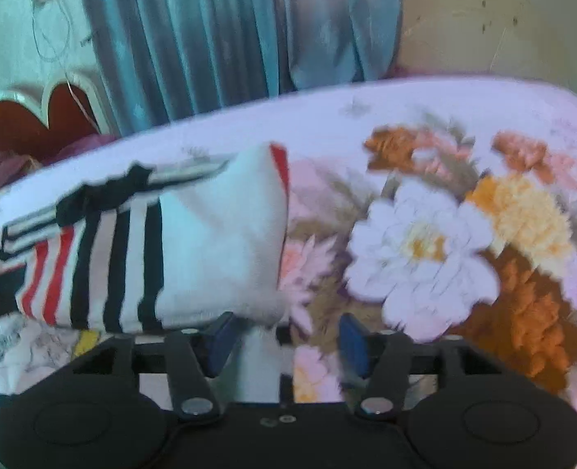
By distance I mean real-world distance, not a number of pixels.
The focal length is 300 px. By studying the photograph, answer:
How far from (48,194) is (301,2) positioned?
1256mm

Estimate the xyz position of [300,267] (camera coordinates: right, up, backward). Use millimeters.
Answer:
(9, -24, -219)

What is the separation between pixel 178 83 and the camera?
129.4cm

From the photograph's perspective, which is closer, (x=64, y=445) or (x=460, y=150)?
(x=64, y=445)

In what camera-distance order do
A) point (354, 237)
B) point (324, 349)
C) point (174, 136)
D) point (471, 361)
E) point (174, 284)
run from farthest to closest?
point (174, 136)
point (354, 237)
point (174, 284)
point (324, 349)
point (471, 361)

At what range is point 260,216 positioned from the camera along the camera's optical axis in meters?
0.235

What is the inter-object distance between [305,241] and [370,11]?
1370 mm

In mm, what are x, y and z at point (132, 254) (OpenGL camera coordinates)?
(-133, -16, -236)

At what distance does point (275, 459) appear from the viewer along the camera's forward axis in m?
0.042

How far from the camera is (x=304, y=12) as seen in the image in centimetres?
109.5

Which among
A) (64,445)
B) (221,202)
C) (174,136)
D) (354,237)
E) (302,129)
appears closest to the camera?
(64,445)

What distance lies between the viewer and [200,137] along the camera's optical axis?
1.331ft

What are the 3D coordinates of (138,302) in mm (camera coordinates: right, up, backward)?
(-106, -48, -194)

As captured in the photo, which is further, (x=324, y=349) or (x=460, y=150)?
(x=460, y=150)

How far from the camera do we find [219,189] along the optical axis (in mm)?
279

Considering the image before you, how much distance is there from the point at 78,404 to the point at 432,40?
1780mm

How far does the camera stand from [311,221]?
251mm

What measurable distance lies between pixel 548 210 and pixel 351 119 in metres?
0.267

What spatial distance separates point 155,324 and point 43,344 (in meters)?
0.120

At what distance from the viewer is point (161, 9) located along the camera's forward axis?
1.040 metres

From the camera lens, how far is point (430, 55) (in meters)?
1.287

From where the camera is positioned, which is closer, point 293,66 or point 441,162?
point 441,162

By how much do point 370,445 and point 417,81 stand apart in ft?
1.861
